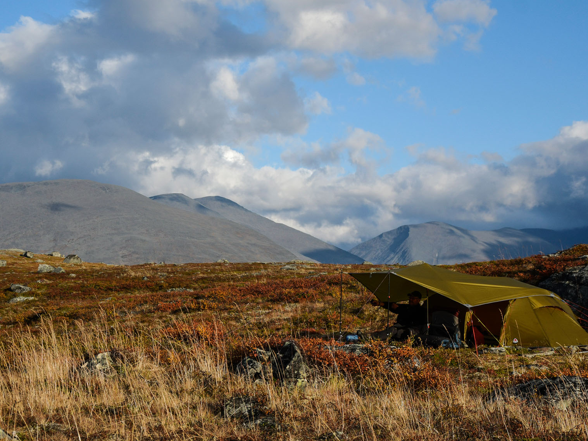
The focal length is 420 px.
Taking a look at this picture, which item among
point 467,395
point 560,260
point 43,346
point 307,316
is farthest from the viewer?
point 560,260

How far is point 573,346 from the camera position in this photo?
13726mm

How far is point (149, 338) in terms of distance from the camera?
14818 millimetres

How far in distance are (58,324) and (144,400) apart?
1443 centimetres

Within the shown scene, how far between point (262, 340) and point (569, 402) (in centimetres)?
761

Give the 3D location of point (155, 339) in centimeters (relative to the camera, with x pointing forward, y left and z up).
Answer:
(1290, 434, -373)

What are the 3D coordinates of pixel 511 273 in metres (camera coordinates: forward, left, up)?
(26.60, -13.18, -3.23)

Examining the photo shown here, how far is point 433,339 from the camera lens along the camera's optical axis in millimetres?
14490

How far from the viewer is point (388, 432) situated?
6624 millimetres

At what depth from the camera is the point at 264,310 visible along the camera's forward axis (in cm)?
2191

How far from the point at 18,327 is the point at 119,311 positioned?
480cm

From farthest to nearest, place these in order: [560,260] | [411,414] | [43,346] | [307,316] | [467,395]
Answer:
1. [560,260]
2. [307,316]
3. [43,346]
4. [467,395]
5. [411,414]

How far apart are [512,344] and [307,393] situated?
371 inches

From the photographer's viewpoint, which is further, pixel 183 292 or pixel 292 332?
pixel 183 292

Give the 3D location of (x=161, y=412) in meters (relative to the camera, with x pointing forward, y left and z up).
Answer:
(7.19, 2.30, -3.34)

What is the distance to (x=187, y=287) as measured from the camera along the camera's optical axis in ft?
107

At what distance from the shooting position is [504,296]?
571 inches

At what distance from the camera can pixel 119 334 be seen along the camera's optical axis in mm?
14116

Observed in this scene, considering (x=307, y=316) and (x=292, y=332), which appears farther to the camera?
(x=307, y=316)

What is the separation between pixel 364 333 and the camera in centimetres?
1664

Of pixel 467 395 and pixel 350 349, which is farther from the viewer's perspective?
pixel 350 349

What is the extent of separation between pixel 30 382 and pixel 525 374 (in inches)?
449

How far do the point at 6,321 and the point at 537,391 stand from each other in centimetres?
2418
